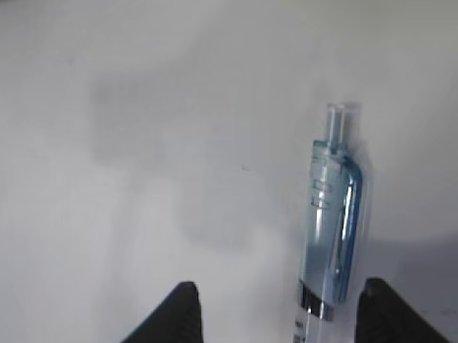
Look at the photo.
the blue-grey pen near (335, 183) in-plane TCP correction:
right by 2cm / up by 2cm
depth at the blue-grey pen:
14cm
